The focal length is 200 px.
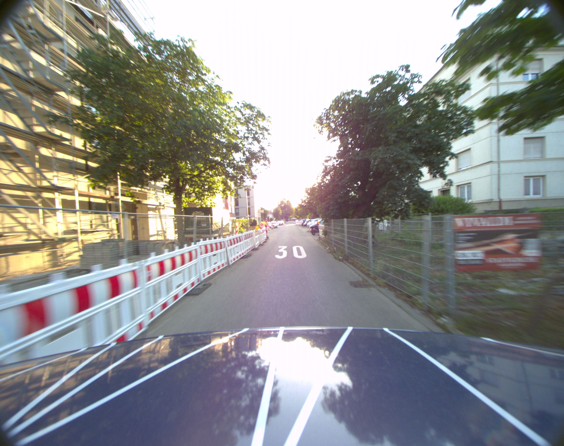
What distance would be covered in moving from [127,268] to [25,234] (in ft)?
14.6

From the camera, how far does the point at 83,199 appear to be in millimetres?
10667

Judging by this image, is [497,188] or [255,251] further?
[497,188]

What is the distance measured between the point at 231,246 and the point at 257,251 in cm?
371

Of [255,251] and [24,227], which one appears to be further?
[255,251]

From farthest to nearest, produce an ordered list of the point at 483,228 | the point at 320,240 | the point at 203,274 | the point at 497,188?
the point at 497,188
the point at 320,240
the point at 203,274
the point at 483,228

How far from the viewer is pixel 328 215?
1022cm

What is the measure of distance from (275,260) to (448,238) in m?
6.51

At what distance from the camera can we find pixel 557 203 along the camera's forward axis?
1570 centimetres

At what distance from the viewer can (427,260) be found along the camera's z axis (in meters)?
3.15

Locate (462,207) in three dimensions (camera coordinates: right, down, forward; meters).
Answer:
(13.43, -1.17, 14.98)

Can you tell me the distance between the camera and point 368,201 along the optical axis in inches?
401

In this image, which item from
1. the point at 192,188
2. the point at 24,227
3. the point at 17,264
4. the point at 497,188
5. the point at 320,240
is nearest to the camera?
the point at 24,227

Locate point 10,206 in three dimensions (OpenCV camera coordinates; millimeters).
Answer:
(-8655, -516, 6440)

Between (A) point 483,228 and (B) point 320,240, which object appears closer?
(A) point 483,228

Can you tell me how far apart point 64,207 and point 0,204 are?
7.01 feet

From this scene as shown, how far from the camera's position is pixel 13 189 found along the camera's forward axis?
7.01 m

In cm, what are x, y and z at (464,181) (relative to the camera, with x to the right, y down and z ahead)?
(1659, -379, 1835)

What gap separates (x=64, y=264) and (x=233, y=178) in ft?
26.8

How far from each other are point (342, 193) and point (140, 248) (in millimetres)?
8881

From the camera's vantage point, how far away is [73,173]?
30.0ft

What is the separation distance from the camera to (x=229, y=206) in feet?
131

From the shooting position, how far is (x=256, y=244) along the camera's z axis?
12025 millimetres
